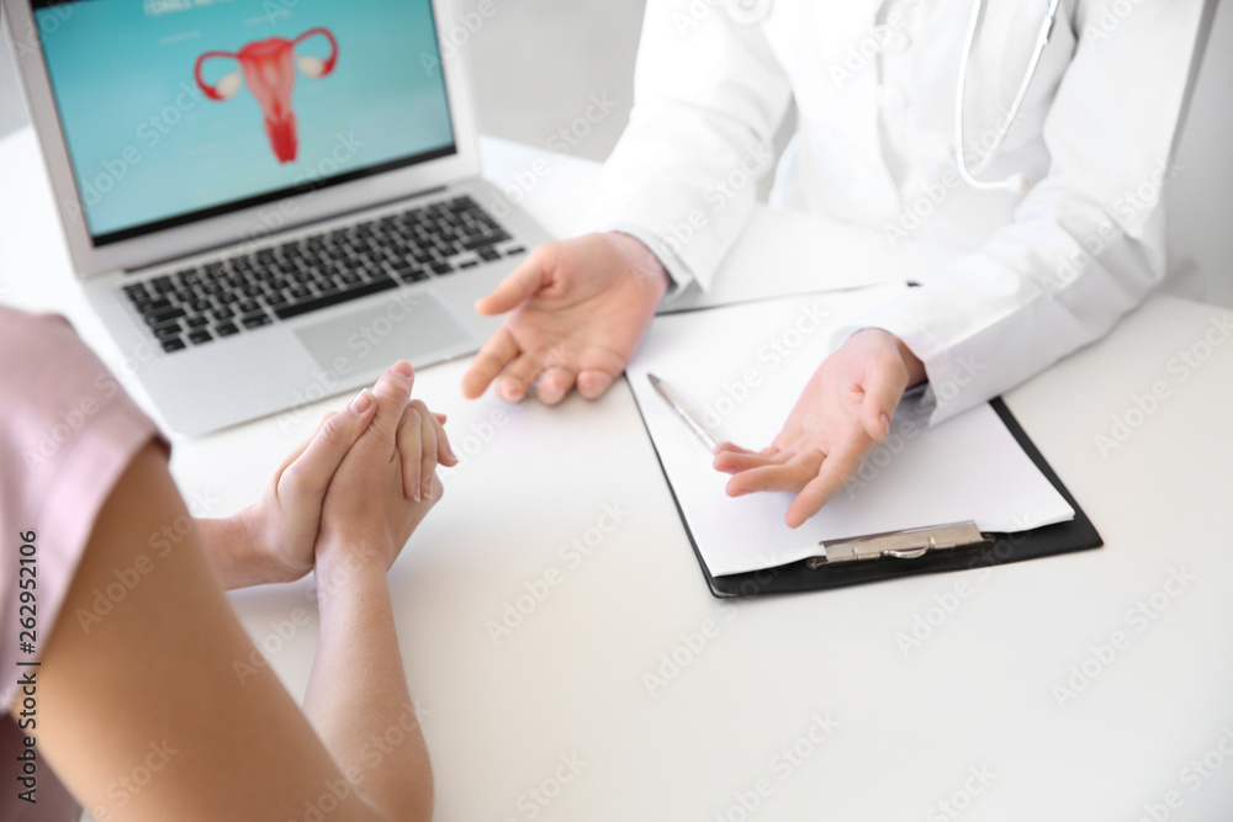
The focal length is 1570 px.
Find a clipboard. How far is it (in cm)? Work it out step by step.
Position in the image: (904, 542)
Endpoints: (700, 565), (1089, 520)
Apparent size = √((1089 - 700)² + (565 - 520)²) = 392 px
Actual size ≈ 21.9 cm
Distance = focal length × actual size / apparent size = 1570 × 21.9 / 392 = 87.7 cm
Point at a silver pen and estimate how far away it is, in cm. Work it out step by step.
Position in the image: (683, 412)
Endpoints: (649, 374), (714, 451)
Apparent size = √((714 - 649)² + (451 - 374)²) = 101 px
Actual size ≈ 6.4 cm
Distance = focal length × actual size / apparent size = 1570 × 6.4 / 101 = 99.5 cm
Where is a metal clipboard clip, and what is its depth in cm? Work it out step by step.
Position in the image: (899, 545)
Endpoints: (805, 562), (988, 535)
Apparent size = √((988 - 805)² + (562 - 535)²) = 185 px
Actual size ≈ 10.4 cm
Distance = focal length × actual size / apparent size = 1570 × 10.4 / 185 = 88.3 cm
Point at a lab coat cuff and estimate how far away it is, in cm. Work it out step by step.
Position in the image: (935, 358)
Endpoints: (871, 312), (979, 403)
Apparent size = √((979 - 871)² + (403 - 312)²) = 141 px
Actual size ≈ 8.9 cm
Distance = focal length × actual size / apparent size = 1570 × 8.9 / 141 = 99.1 cm
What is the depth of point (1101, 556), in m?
0.879
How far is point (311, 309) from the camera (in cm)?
109.9
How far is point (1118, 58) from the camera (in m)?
1.053
